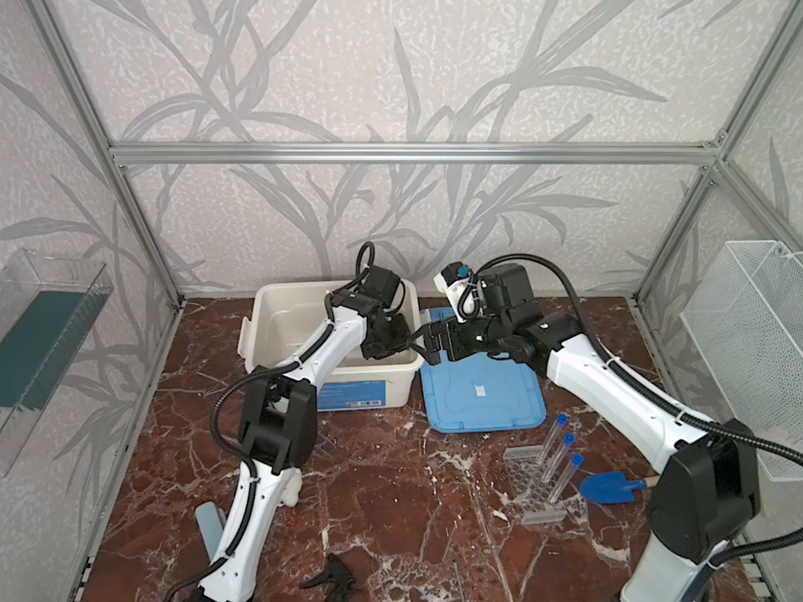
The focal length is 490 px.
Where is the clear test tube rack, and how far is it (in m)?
(528, 491), 0.915 m
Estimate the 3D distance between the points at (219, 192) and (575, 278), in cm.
87.8
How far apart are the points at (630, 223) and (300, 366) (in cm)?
87.5
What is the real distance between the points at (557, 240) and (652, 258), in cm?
24.2
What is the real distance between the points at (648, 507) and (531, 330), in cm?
23.4
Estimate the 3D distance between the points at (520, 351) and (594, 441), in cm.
46.9
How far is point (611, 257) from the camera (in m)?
1.202
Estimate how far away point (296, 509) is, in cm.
88.8
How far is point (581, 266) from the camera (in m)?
1.227
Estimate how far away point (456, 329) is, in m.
0.760
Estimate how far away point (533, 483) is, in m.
0.925
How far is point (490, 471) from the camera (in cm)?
94.0
